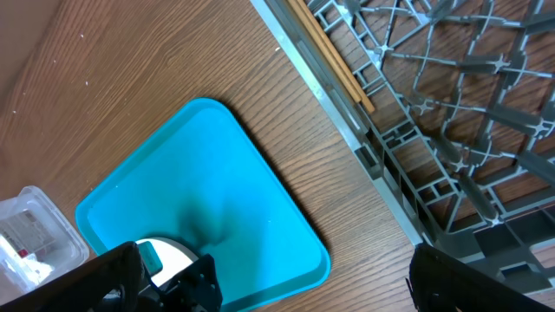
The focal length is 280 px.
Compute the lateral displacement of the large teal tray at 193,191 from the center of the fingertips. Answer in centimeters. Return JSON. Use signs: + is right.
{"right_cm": -12.5}

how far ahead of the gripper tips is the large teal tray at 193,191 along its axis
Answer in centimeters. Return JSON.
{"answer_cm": 29.2}

